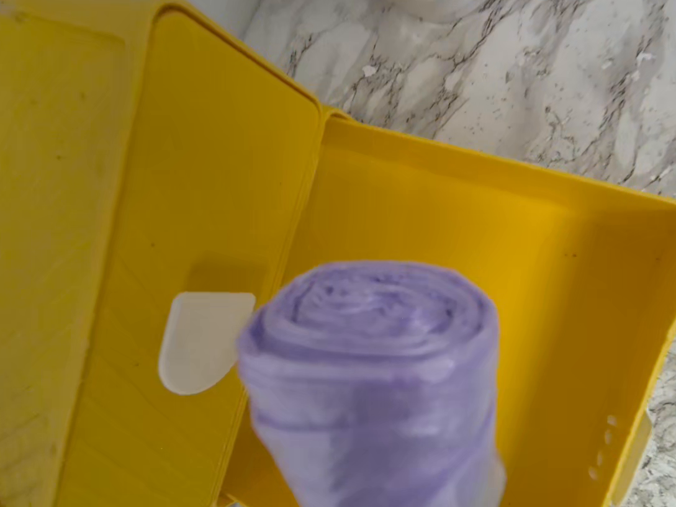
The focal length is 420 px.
Which is the more distant of the surface at x=87, y=4 and the surface at x=667, y=184? Tell me briefly. Probably the surface at x=667, y=184.
Do you think the surface at x=301, y=15 or the surface at x=43, y=468 is closer to the camera? Tell me briefly. The surface at x=43, y=468.
For this image, is the camera closer to the surface at x=3, y=44 or not, when compared with the surface at x=117, y=134? no
